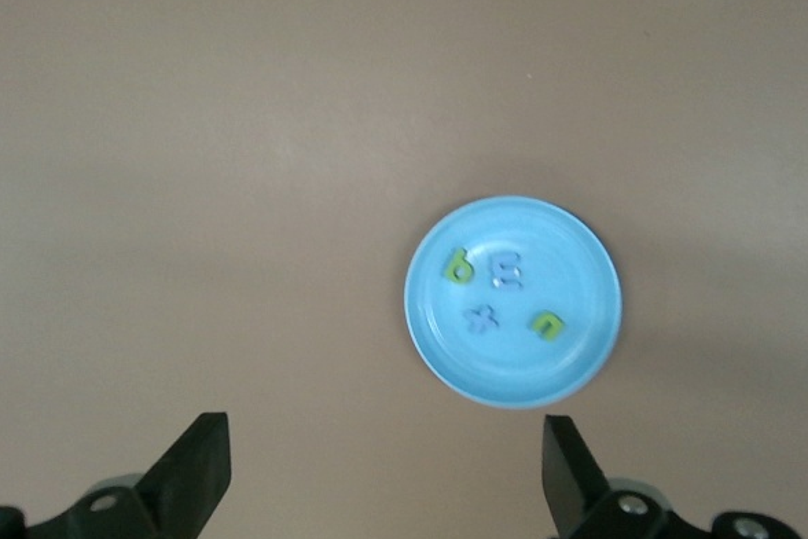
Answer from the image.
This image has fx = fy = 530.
<question>Relative to the hand, does the blue plate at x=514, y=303 fall on the left or right? Reply in plain English.</question>
<answer>That's right.</answer>
<question>The blue plate — how far ahead of the fingertips along the approach axis? Reply in plain English.</question>
<answer>About 35.4 cm, forward only.</answer>
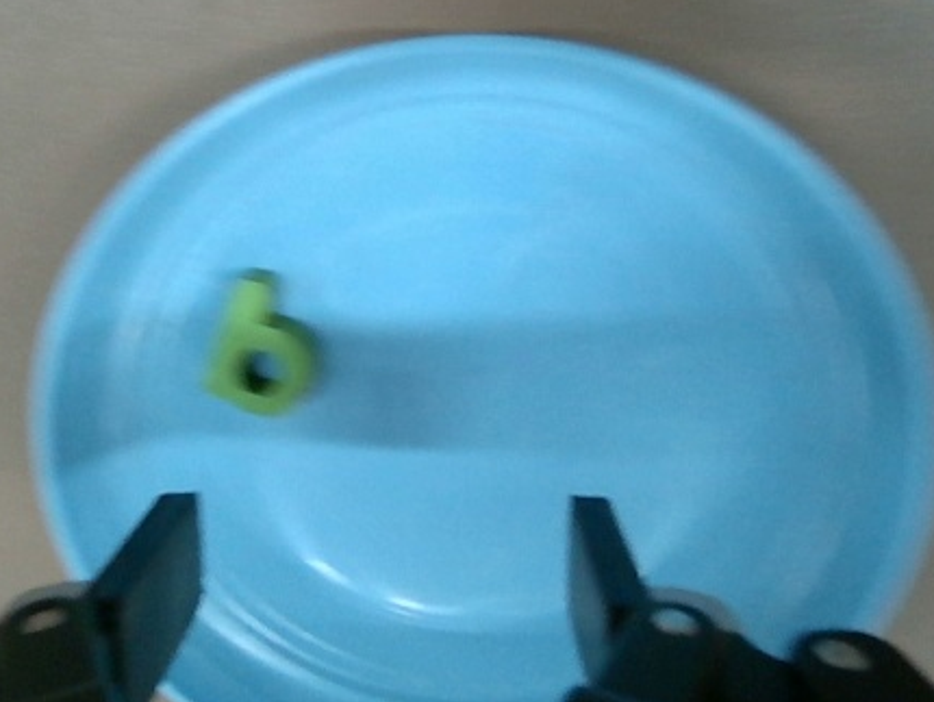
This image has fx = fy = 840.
<question>Relative to the hand, does the blue plate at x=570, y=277 fall on the left or right? Reply in plain English.</question>
<answer>That's right.</answer>
<question>The blue plate — how far ahead of the fingertips along the approach axis? Reply in plain English.</question>
<answer>About 3.5 cm, forward only.</answer>
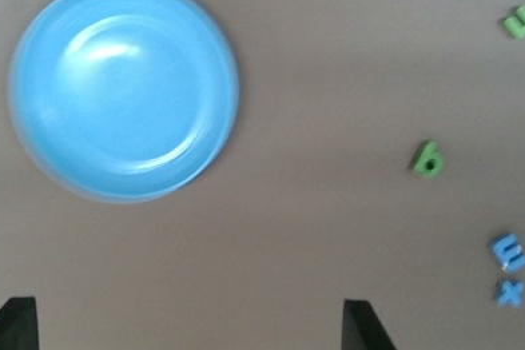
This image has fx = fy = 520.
<question>Relative to the hand, does the blue plate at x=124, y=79 fall on the left or right? Reply in plain English.</question>
<answer>That's left.</answer>
<question>The blue plate — how far ahead of the fingertips along the approach axis? Reply in plain English.</question>
<answer>About 32.2 cm, forward only.</answer>
